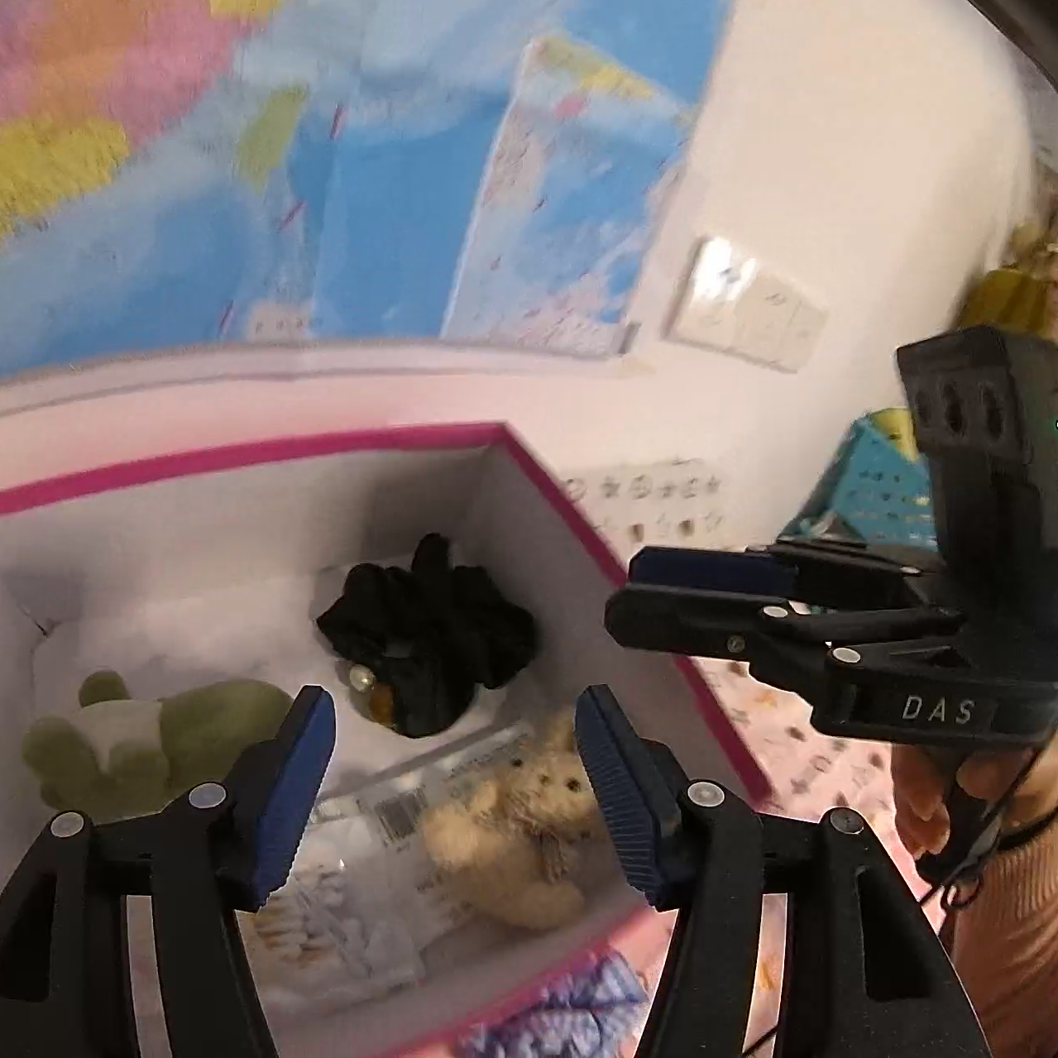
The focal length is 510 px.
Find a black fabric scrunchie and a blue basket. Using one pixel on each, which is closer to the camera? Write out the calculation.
Black fabric scrunchie: at (429, 637), depth ≈ 25.5 cm
Blue basket: at (876, 488), depth ≈ 60.9 cm
Comparison: 25.5 < 60.9
Answer: black fabric scrunchie
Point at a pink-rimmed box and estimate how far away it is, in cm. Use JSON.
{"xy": [222, 467], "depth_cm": 21.9}
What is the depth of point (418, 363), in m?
0.266
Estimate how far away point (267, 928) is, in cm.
16.0
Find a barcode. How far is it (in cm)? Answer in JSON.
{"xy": [388, 819], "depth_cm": 21.3}
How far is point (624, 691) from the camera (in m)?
0.235
